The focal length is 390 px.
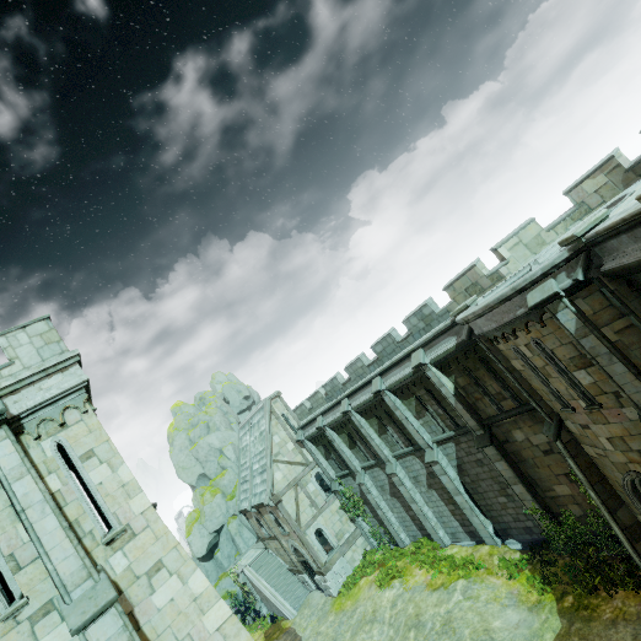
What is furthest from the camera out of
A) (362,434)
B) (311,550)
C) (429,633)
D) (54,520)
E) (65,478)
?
(311,550)

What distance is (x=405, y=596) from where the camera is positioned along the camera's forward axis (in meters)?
20.7

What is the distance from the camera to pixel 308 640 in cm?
2379

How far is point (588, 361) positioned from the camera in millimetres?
11532

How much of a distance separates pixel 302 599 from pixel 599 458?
24.8 meters

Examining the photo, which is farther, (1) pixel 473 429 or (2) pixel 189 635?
(1) pixel 473 429

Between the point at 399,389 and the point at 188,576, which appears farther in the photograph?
the point at 399,389

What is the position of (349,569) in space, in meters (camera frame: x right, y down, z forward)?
(1.90, 17.23, 27.17)

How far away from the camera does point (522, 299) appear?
38.5ft

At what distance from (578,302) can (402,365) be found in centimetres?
1004

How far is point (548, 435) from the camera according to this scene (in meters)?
14.4

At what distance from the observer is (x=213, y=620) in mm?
8142

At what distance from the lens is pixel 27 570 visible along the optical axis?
7337 mm

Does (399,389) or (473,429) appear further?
(399,389)

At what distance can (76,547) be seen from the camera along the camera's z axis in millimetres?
7572

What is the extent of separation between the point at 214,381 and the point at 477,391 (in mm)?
55022

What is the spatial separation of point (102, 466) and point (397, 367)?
14.9 m

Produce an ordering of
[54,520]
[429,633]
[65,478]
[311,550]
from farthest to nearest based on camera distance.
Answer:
[311,550]
[429,633]
[65,478]
[54,520]

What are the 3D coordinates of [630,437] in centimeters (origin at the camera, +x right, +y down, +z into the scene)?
(870, 334, 1170)

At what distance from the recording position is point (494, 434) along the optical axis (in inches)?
719

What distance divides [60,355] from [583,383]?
1424 cm

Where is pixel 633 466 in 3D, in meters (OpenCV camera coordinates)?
(9.07, 4.28, 12.10)

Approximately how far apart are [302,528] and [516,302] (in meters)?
22.8
